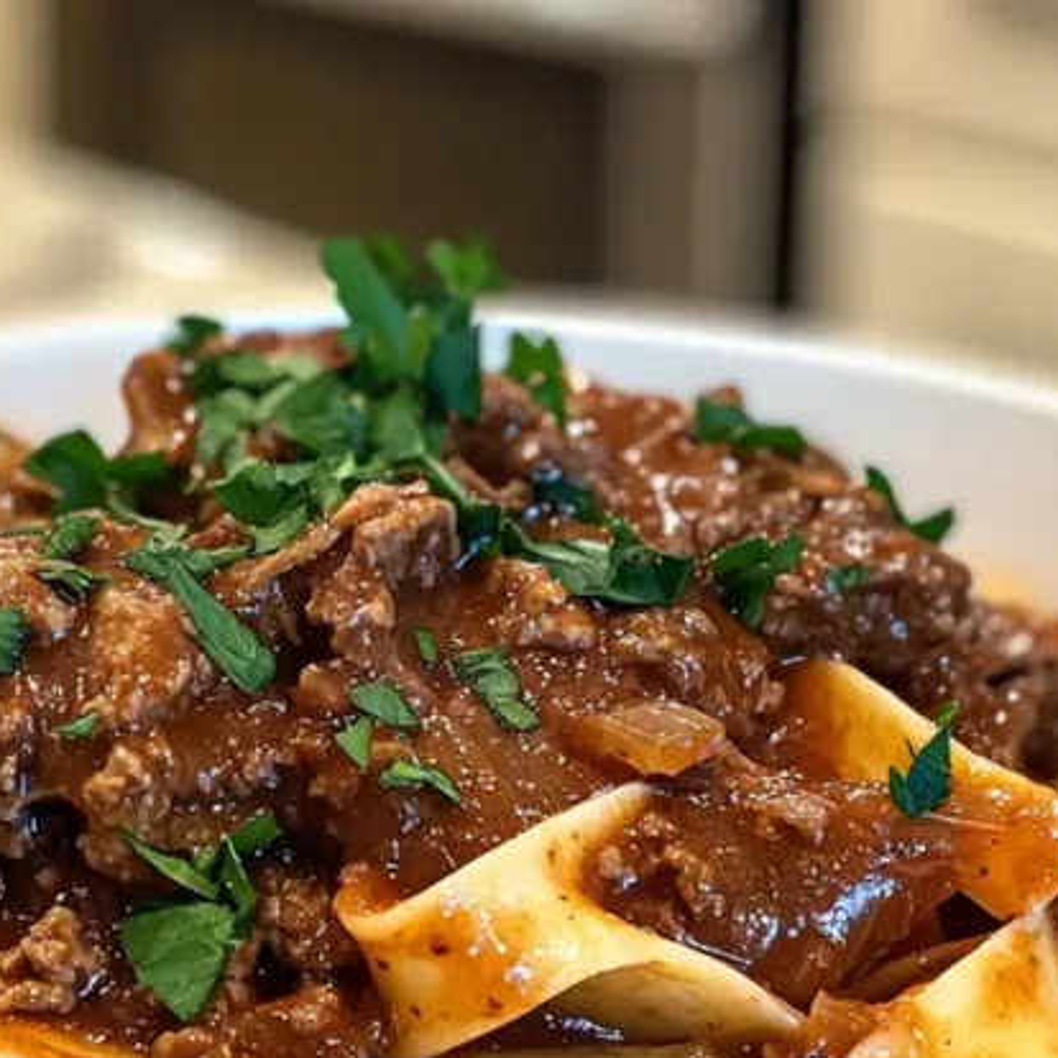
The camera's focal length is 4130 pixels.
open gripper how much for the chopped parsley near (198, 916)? 0.014m
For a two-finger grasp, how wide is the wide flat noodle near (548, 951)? 0.018m
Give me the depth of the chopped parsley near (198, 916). 0.359m
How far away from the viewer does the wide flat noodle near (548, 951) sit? 0.362m
